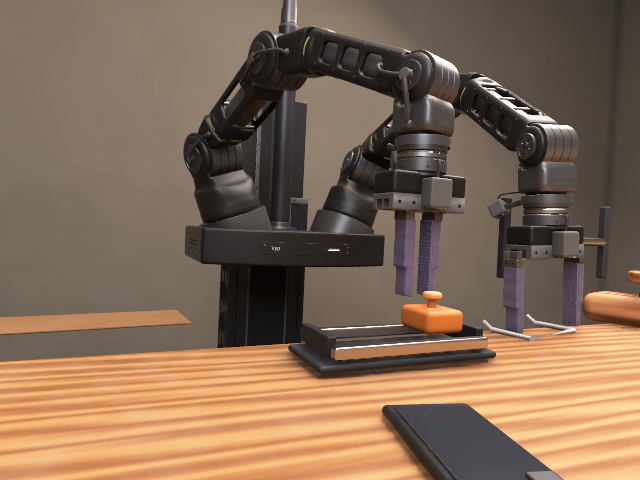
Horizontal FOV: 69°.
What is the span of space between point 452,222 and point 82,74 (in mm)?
1755

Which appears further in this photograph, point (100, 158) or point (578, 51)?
point (578, 51)

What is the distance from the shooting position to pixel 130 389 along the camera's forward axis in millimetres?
386

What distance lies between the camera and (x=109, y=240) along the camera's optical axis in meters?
1.717

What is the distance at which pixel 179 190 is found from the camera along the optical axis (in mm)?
1811

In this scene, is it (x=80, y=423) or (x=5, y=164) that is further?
(x=5, y=164)

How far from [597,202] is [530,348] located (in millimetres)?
2644

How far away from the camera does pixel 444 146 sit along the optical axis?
0.572 m

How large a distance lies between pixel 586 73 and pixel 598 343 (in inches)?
103.79

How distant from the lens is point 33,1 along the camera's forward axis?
1.591 metres

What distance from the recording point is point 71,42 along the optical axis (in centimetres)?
164.2

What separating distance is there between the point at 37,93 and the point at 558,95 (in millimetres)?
2570

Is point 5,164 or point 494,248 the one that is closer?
point 5,164

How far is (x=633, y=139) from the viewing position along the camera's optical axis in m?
2.700

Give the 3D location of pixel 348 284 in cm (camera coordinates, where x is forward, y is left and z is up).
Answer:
(213.2, -13.1, -20.5)

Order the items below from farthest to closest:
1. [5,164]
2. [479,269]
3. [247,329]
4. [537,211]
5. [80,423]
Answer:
[479,269] > [5,164] > [247,329] > [537,211] > [80,423]

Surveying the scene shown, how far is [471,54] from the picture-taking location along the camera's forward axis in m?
2.367

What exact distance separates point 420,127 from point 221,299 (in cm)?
91.7

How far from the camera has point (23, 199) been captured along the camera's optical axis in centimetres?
160.2

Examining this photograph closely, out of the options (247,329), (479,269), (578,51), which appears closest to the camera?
(247,329)

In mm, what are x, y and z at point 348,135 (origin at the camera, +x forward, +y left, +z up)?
(2101, -129, 474)

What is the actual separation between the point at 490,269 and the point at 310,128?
1238 millimetres

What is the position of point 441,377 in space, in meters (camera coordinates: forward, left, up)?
(0.457, -0.120, -0.136)
